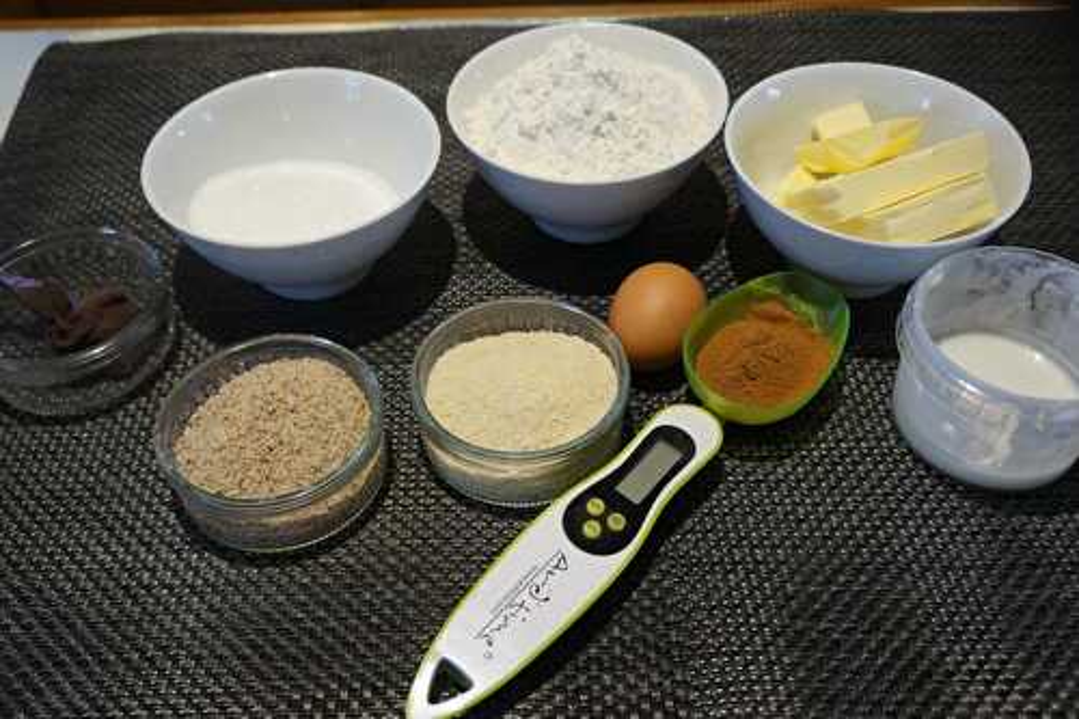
Q1. Would the glass bowl at <281, 508> be more than 250 mm from the camera in this shot?
A1. Yes.

Q2. Depth estimate for the white ceramic bowl at <883, 100>, please. Answer in millimeters. Number only.
A2. 673

Q3. Would you say the bowl of butter pieces at <872, 171> lies more than 400 mm from where the camera is?
A3. Yes.

